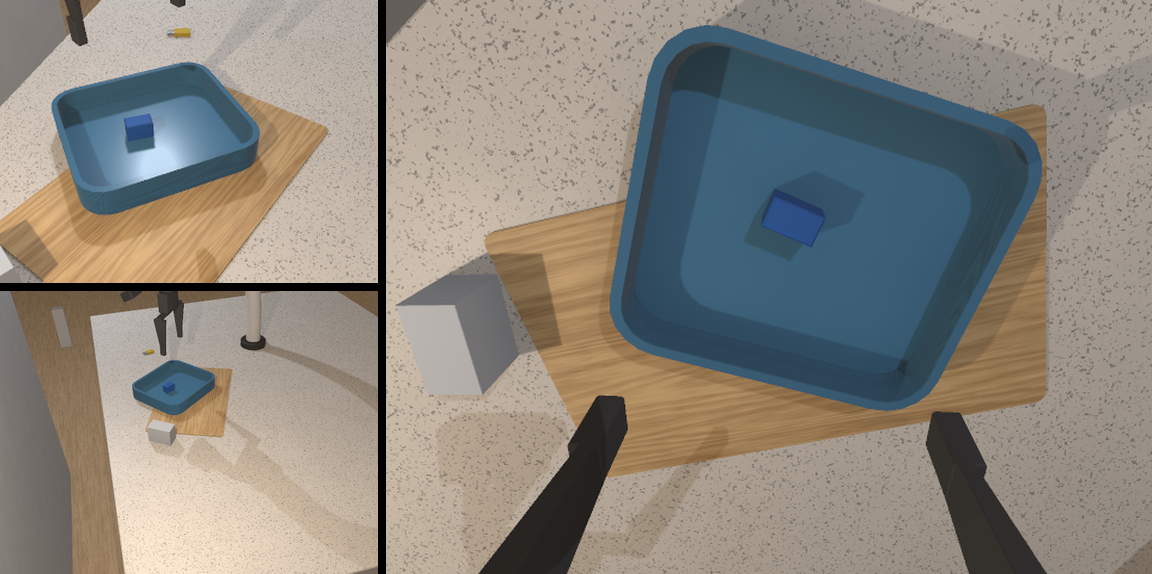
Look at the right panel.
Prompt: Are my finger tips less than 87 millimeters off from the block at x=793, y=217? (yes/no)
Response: no

